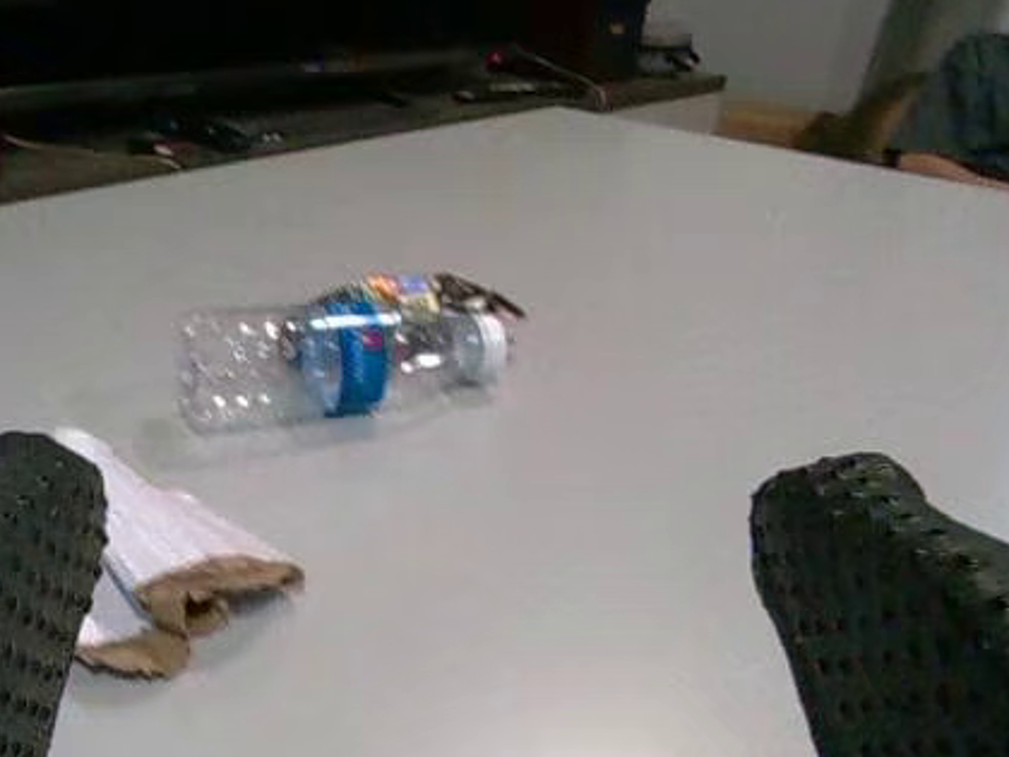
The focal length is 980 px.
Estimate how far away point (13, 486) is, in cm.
8.6
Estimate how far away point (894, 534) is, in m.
0.080
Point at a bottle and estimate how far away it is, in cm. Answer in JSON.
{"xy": [380, 344], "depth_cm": 39.4}
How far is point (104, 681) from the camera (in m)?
0.281
